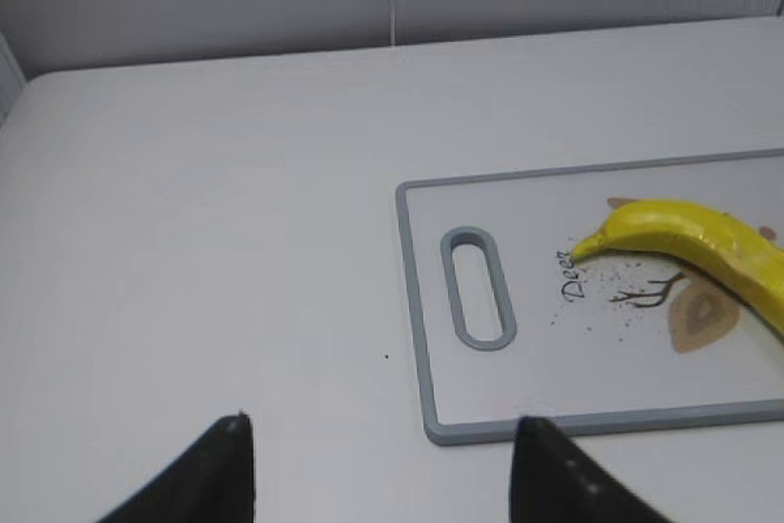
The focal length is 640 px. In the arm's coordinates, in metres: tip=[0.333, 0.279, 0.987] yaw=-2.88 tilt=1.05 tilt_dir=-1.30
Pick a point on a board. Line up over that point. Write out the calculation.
Board: pixel (603, 422)
Where the gripper would land: below the image
Error right in the image: about 0.128 m
Error up in the image: about 0.129 m
Image right, in the arm's axes = (cos(yaw), sin(yaw)) = (cos(-2.88), sin(-2.88)) = (-0.966, -0.259)
Image up, in the arm's axes = (-sin(yaw), cos(yaw)) = (0.259, -0.966)
Move = error right * image right + error up * image up = 0.128 * (-0.966, -0.259) + 0.129 * (0.259, -0.966) = (-0.090, -0.158) m
Goal = tip + move = (0.333, 0.279) + (-0.090, -0.158) = (0.243, 0.121) m
Length of the move = sqrt((-0.090)^2 + (-0.158)^2) = 0.182 m
Already lined up (within 0.02 m)? 0.182 >= 0.02, so no
